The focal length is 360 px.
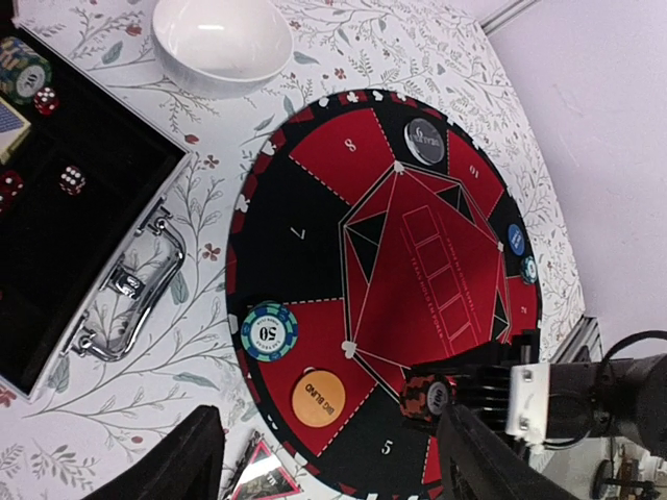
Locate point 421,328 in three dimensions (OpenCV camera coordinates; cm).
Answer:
(9.3, 8.5, 35.0)

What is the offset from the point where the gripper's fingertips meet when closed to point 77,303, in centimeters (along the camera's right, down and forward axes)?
(-15.2, -1.7, 8.1)

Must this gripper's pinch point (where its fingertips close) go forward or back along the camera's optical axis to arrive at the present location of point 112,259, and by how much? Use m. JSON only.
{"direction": "forward", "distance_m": 0.099}

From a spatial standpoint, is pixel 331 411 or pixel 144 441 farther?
pixel 331 411

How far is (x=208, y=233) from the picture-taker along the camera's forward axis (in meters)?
0.263

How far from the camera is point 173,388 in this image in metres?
0.223

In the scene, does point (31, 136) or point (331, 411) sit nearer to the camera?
point (31, 136)

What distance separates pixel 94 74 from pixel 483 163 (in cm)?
49.6

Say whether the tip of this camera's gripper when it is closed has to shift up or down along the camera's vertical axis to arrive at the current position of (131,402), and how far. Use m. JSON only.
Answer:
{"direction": "down", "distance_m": 0.058}

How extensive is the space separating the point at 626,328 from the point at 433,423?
0.682 metres

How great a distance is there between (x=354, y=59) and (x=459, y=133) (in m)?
0.182

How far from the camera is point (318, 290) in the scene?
0.298 m

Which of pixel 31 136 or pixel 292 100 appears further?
pixel 292 100

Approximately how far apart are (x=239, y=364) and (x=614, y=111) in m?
0.786

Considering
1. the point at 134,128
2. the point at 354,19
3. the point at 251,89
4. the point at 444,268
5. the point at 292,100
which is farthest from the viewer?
the point at 354,19

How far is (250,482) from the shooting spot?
0.223 meters

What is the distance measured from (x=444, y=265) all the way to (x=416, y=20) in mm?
416

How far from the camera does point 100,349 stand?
0.202 m

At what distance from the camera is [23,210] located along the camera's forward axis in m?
0.184

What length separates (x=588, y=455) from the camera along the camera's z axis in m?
0.551

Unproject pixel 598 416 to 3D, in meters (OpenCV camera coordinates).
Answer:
(0.172, 0.109, 0.165)

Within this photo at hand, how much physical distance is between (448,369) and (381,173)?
0.695ft

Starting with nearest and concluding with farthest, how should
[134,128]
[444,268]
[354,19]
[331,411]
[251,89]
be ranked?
[134,128]
[251,89]
[331,411]
[444,268]
[354,19]

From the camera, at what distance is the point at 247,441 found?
0.240 m

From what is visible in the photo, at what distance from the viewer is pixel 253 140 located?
11.79 inches

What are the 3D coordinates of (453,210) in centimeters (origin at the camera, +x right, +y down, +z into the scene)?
(15.2, -4.2, 41.9)

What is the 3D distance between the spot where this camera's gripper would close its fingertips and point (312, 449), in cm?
20.6
